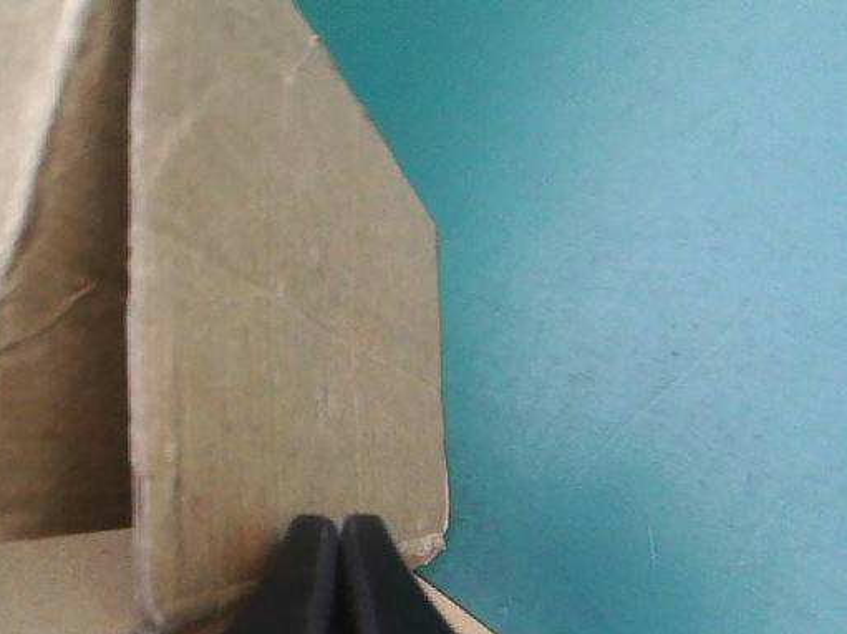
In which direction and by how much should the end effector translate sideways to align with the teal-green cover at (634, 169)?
3.6 in to the right.

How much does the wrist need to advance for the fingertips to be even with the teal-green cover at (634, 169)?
About 6.1 in.

